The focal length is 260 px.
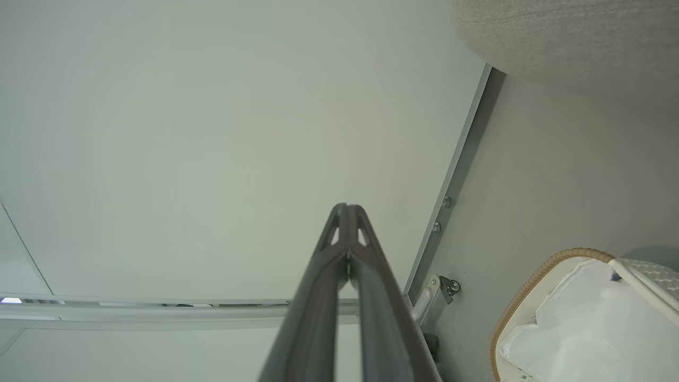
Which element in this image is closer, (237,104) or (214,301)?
(237,104)

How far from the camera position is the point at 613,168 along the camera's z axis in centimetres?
39.7

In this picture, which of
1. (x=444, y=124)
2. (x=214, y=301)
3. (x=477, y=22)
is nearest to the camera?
(x=477, y=22)

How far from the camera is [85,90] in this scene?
522 millimetres

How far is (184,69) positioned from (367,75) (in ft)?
1.294

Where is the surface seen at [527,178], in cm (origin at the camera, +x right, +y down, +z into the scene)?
(41.1, -2.7, 56.1)

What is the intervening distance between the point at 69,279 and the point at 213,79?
76.7 centimetres

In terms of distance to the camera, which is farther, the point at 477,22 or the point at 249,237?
the point at 249,237

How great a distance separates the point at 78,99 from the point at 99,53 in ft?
0.372

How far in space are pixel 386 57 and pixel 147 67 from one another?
0.506 metres

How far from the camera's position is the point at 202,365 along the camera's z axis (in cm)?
75.1

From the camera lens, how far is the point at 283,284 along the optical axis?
871 millimetres

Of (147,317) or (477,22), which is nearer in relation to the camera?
(477,22)

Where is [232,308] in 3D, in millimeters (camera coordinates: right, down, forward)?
(-347, 386, 842)

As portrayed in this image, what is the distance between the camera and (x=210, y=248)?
762mm

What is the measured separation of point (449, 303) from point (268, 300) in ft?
1.922

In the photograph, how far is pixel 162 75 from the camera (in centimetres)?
53.4

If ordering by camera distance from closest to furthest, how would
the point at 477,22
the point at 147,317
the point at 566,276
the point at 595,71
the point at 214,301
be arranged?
1. the point at 595,71
2. the point at 477,22
3. the point at 566,276
4. the point at 147,317
5. the point at 214,301

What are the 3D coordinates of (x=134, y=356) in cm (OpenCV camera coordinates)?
(-58.1, 47.2, 70.9)

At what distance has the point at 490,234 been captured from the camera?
66.1 centimetres

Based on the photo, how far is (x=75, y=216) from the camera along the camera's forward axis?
0.650 metres

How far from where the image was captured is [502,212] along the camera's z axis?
0.626 meters

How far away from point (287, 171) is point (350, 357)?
55.2 centimetres
